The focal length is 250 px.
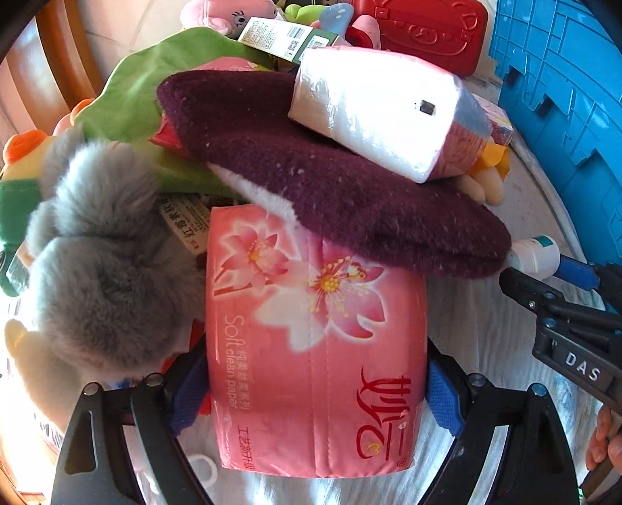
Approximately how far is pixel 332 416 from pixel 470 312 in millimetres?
138

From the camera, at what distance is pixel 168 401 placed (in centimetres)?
5.9

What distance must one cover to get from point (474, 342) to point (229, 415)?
6.43 inches

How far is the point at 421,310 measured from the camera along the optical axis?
8.4 centimetres

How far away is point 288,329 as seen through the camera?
0.279 ft

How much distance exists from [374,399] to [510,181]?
0.939 feet

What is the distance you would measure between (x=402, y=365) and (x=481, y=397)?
0.107 feet

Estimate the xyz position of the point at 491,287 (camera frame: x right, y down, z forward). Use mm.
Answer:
(147, 28, 162)

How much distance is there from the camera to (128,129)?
124 millimetres

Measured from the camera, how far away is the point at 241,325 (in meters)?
0.09

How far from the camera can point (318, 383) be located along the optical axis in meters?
0.08

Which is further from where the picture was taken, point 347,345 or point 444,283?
point 444,283

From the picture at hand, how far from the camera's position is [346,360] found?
0.264 feet

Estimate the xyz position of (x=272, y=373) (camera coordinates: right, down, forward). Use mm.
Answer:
(-14, 43, 81)

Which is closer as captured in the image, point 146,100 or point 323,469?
point 323,469

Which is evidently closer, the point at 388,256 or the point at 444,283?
the point at 388,256

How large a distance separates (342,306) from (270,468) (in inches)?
2.86

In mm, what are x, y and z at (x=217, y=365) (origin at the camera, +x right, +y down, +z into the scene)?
(-36, 43, 83)

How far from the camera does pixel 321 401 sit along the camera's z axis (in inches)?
3.03

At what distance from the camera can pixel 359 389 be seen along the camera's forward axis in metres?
0.08
